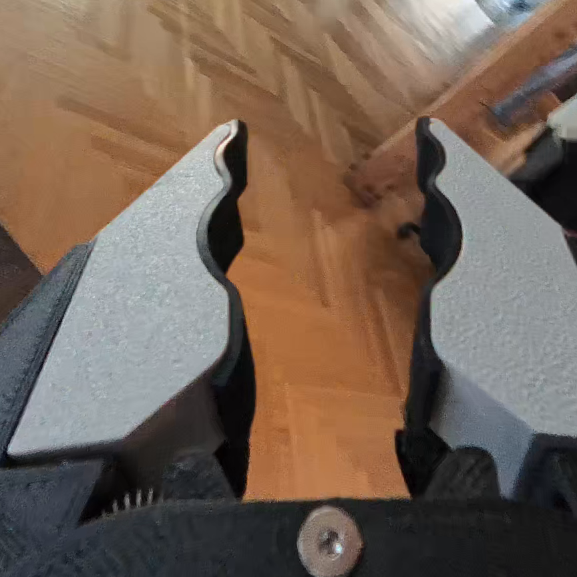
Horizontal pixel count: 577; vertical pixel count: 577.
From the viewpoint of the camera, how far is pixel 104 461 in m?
0.07

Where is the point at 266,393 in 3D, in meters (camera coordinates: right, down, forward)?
(-0.062, 0.320, 1.935)

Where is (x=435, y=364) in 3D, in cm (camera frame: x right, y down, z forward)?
(2.0, 0.9, 7.4)

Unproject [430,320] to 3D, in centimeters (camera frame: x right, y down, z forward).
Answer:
(2.1, 0.4, 7.9)

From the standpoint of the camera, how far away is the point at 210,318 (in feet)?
0.27

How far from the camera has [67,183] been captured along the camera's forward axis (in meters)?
1.77

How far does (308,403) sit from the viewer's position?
2.04 meters

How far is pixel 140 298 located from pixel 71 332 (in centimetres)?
1.0

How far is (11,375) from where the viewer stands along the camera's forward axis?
3.07 inches

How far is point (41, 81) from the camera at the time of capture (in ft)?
6.16

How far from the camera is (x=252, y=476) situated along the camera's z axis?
1773 mm

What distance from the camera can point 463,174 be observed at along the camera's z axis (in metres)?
0.10

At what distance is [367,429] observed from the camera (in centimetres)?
217.7
